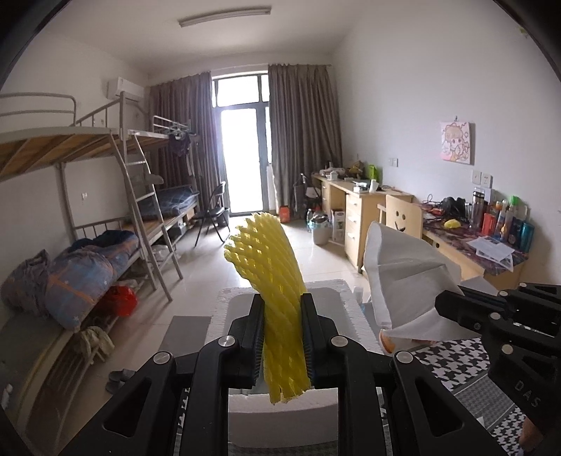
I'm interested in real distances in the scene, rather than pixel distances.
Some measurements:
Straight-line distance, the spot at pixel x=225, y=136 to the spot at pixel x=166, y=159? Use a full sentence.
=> The straight-line distance between the spot at pixel x=225, y=136 and the spot at pixel x=166, y=159 is 1.10 m.
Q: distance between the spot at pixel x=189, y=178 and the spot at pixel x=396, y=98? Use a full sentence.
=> The spot at pixel x=189, y=178 and the spot at pixel x=396, y=98 are 3.10 m apart.
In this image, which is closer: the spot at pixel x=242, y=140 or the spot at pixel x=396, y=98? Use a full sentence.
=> Weighing the spot at pixel x=242, y=140 against the spot at pixel x=396, y=98 for camera distance, the nearer is the spot at pixel x=396, y=98.
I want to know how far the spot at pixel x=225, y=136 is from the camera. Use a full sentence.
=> From the lens, the spot at pixel x=225, y=136 is about 3.29 m away.
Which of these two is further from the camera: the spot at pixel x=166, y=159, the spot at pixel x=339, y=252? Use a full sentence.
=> Of the pair the spot at pixel x=166, y=159 and the spot at pixel x=339, y=252, the one farther out is the spot at pixel x=166, y=159.
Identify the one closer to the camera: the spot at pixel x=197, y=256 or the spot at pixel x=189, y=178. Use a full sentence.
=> Between the spot at pixel x=197, y=256 and the spot at pixel x=189, y=178, the one that comes first in depth is the spot at pixel x=197, y=256.
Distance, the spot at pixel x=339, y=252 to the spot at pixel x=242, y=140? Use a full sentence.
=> The spot at pixel x=339, y=252 and the spot at pixel x=242, y=140 sit about 2.49 m from each other.
